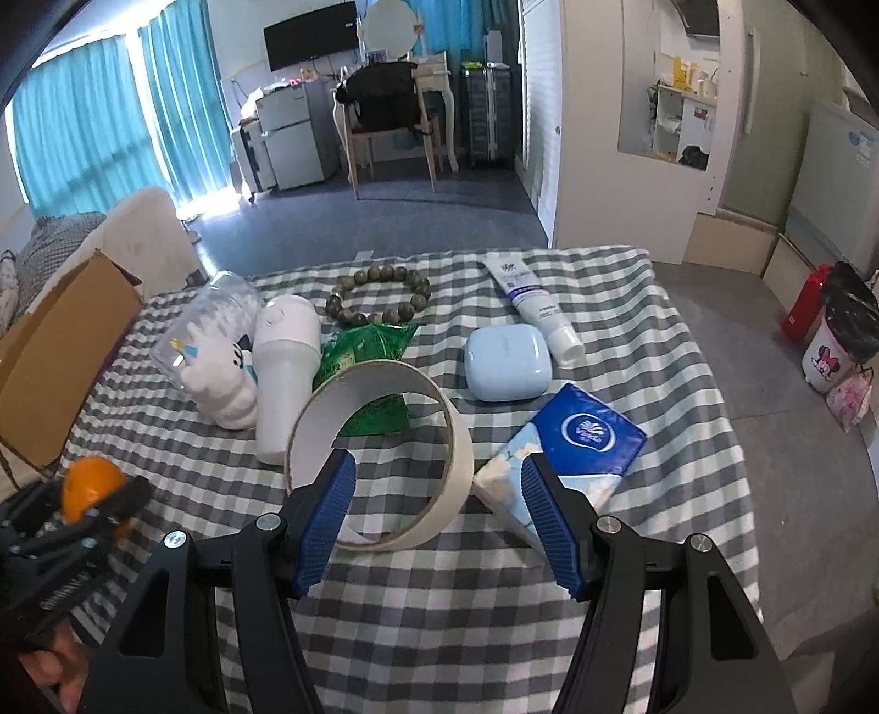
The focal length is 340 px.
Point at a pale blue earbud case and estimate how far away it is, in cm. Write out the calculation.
Pixel: (508, 365)
Opposite edges: (465, 366), (550, 359)
Span in pixels = √((550 − 465)² + (366 − 359)²) = 85 px
Actual span ≈ 4.8 cm
Distance = focal length × actual span / span in pixels = 340 × 4.8 / 85 = 19.2 cm
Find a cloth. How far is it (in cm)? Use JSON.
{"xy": [456, 623], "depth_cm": 11.4}
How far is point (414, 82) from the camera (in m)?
1.168
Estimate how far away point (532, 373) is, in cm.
17.7
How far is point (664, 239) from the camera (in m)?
1.056
